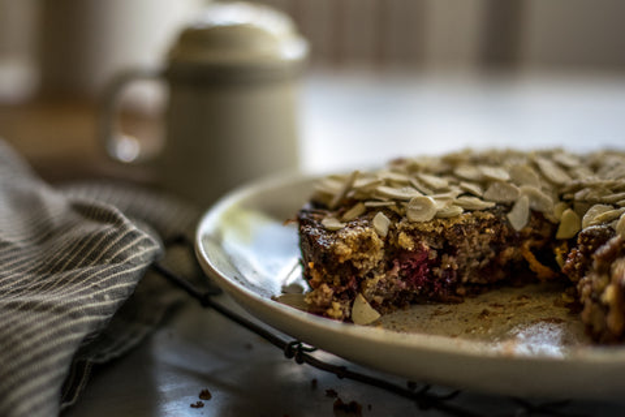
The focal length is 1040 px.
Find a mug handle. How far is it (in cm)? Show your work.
Position in the image: (111, 112)
Endpoints: (113, 159), (129, 69)
Apparent span = √((129 − 113)² + (159 − 69)²) = 91 px
Real span ≈ 5.2 cm
Depth = focal length × real span ÷ apparent span = 1040 × 5.2 ÷ 91 = 59.4 cm
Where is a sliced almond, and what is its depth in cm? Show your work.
Position in the image: (473, 203)
Endpoints: (455, 201), (494, 206)
Apparent span = √((494 − 455)² + (206 − 201)²) = 39 px
Real span ≈ 1.7 cm
Depth = focal length × real span ÷ apparent span = 1040 × 1.7 ÷ 39 = 45.3 cm
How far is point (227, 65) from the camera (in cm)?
54.6
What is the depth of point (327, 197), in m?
0.466
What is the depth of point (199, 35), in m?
0.550
